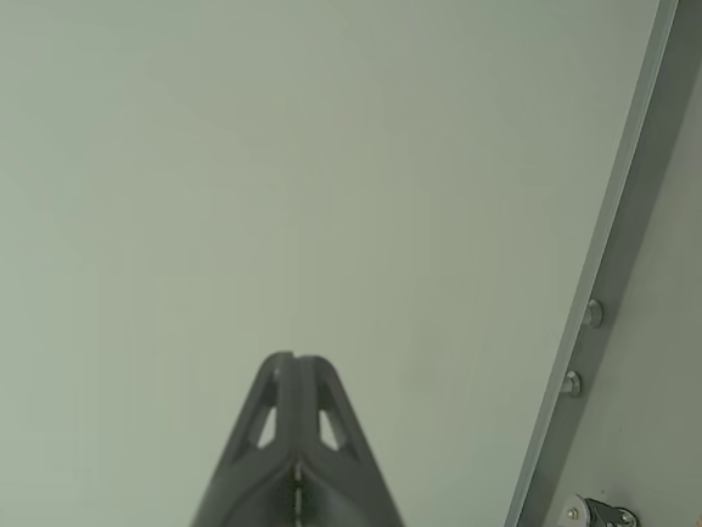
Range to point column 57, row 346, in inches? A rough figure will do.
About 25 inches from the camera.

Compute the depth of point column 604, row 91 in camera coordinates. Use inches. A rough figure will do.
25 inches from the camera.

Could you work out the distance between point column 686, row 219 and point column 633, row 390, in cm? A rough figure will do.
Roughly 21 centimetres in a straight line.

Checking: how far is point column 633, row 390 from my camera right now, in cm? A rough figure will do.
That's 76 centimetres.

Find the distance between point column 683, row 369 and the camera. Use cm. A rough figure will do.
About 68 centimetres from the camera.

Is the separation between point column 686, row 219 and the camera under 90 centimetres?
yes

